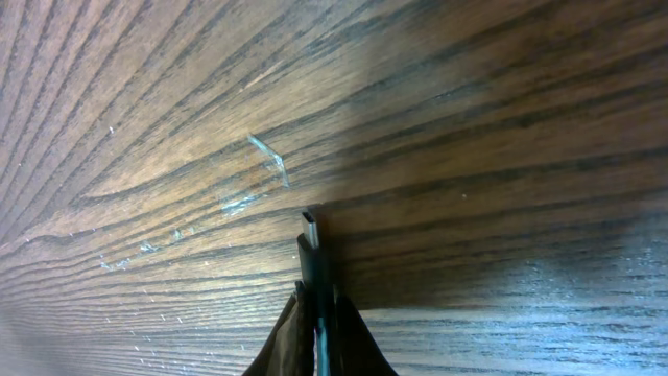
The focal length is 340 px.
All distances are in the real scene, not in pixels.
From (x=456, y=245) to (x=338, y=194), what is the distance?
3.0 cm

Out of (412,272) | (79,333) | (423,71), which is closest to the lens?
(423,71)

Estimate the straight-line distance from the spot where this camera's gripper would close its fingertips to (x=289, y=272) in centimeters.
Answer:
1.8

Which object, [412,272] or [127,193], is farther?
[127,193]

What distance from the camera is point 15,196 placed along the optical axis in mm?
174

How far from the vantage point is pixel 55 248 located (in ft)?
0.59

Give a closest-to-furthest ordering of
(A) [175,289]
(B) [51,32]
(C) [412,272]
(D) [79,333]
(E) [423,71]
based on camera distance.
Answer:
(E) [423,71] < (C) [412,272] < (B) [51,32] < (A) [175,289] < (D) [79,333]

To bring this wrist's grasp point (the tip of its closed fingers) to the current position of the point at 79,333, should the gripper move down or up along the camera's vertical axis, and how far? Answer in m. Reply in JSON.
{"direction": "down", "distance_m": 0.063}

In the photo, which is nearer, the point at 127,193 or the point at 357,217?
the point at 357,217

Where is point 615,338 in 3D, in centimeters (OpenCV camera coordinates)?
(5.9, 3.2, 7.0)

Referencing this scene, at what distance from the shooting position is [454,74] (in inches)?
2.45

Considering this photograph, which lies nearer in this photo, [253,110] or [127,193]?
[253,110]

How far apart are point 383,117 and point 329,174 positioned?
0.02m

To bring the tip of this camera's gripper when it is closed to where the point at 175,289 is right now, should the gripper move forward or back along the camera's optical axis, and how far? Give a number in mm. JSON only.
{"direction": "forward", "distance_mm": 47}

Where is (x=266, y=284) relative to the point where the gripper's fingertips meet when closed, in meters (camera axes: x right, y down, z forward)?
(-0.021, -0.002, 0.018)

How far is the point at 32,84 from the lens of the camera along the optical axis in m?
0.12

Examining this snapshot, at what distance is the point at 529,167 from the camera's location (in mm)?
63

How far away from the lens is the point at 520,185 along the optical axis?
0.07 m

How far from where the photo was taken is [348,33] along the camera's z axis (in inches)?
2.66

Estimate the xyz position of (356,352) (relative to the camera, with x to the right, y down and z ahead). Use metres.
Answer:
(0.005, 0.030, 0.062)

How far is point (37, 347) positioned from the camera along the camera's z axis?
290mm

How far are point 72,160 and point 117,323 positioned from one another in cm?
10.1

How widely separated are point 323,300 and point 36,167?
0.489 feet

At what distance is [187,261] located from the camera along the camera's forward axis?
0.419ft

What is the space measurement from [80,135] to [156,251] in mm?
51

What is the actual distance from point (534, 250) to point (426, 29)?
0.161ft

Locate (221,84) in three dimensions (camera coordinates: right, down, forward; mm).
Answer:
(-28, -26, 86)
